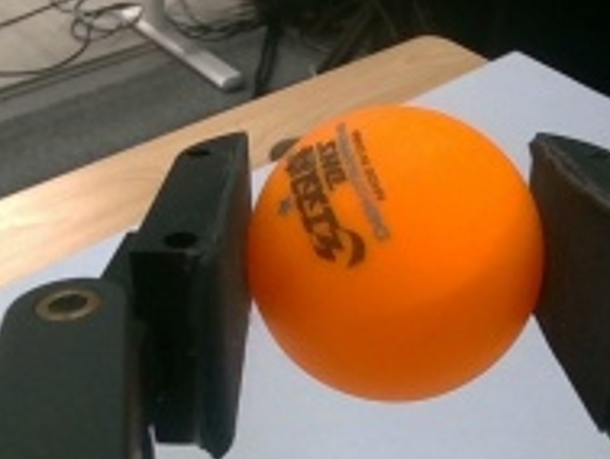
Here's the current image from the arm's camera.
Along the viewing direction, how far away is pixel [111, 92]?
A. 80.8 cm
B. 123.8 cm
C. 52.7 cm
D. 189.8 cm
D

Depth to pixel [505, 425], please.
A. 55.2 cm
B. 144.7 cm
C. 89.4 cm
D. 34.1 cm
D

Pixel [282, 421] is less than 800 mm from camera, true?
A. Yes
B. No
A

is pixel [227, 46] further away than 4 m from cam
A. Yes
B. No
B

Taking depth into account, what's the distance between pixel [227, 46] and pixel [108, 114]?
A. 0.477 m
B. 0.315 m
A

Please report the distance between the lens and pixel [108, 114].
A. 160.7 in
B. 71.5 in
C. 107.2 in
B

